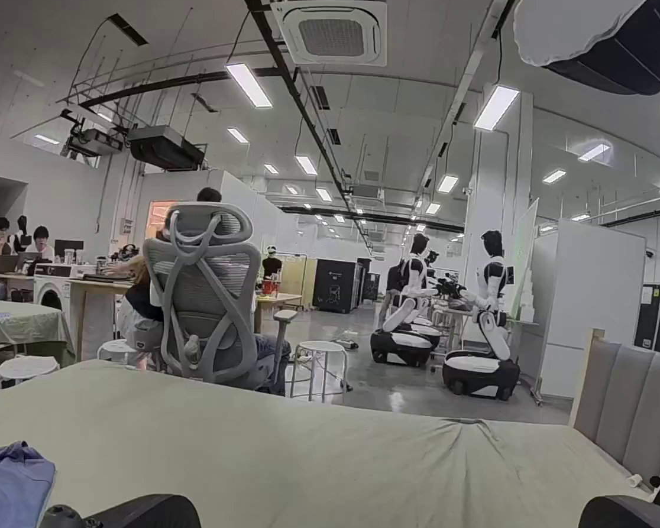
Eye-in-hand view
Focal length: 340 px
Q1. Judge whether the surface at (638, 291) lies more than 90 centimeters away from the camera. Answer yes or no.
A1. yes

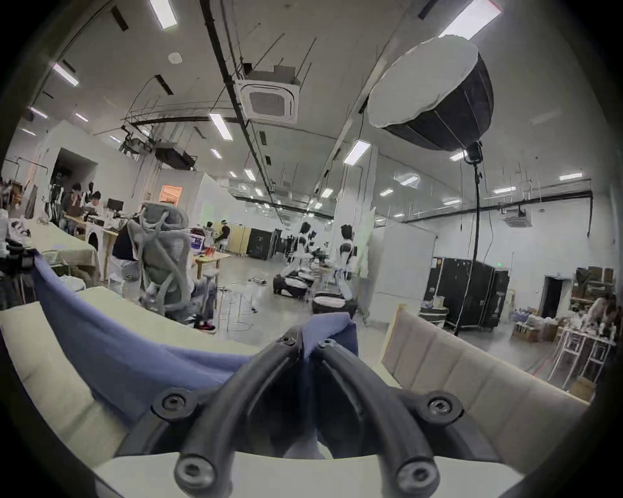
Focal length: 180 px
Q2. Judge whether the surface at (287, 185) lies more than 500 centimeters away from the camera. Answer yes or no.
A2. yes

